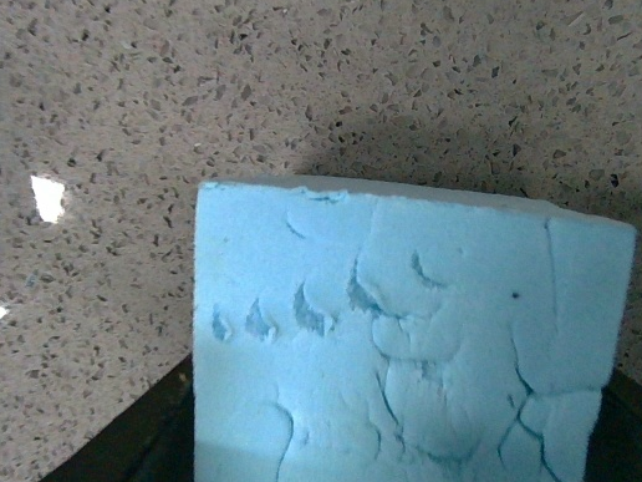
**Question:** Estimate the distance from the camera to the spot at pixel <219, 444>. [centimeters]
**Answer:** The camera is 7.0 centimetres from the spot at pixel <219, 444>.

**Question:** The spot at pixel <281, 374> — depth? [centimeters]
**Answer:** Looks like 6.7 centimetres.

**Question:** Could you estimate how far the spot at pixel <164, 197> is from the camera? [centimeters]
**Answer:** 12.7 centimetres or so.

**Question:** Tell me the distance from the viewpoint to the spot at pixel <524, 67>. [centimeters]
**Answer:** 10.7 centimetres or so.

**Question:** I need to know which of the spot at pixel <264, 137> and the spot at pixel <275, 242> is farther from the camera.
**Answer:** The spot at pixel <264, 137> is more distant.

